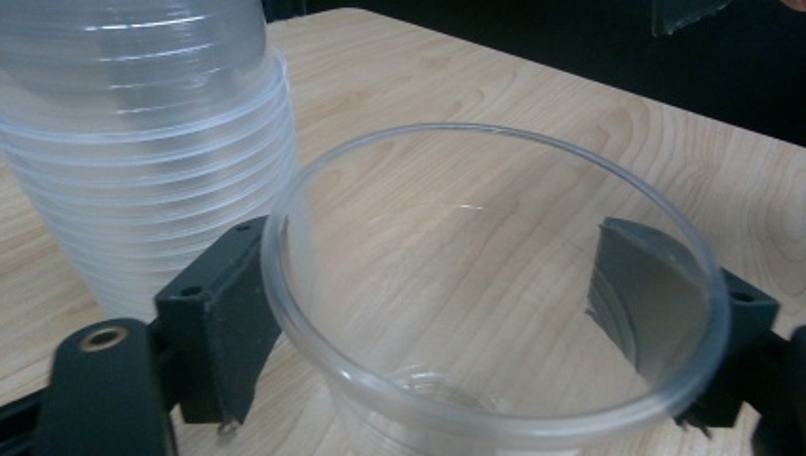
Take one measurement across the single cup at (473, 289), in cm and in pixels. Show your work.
Real span ≈ 8.2 cm
Edges: (267, 289), (727, 289)
Span in pixels = 727 - 267 = 460 px
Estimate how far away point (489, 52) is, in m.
0.427
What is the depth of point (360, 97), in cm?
32.1
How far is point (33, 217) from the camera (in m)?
0.195
